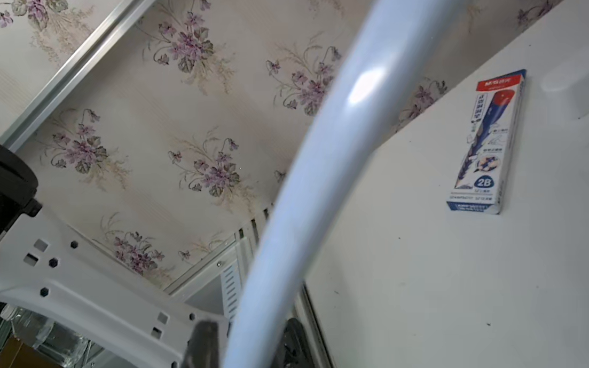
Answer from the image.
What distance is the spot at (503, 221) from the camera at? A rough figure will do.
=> 417mm
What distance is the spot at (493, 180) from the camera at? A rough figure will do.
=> 431mm
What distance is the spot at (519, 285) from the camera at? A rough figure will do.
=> 379mm
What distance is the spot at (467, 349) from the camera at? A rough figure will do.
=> 373mm
